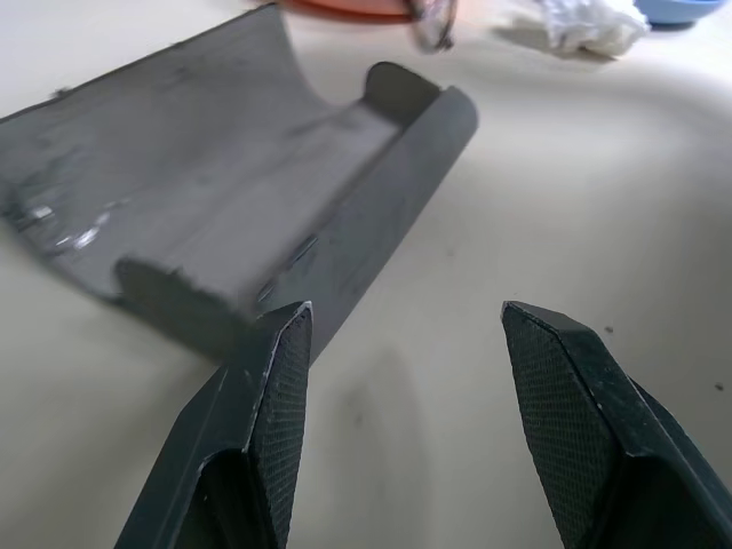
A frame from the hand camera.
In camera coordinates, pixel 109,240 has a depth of 6 inches.
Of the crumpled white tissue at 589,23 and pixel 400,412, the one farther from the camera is the crumpled white tissue at 589,23.
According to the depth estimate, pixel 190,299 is 4 inches from the camera.
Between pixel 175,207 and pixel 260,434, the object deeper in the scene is pixel 175,207.
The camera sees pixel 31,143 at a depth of 5 inches.
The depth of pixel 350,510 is 4 inches.
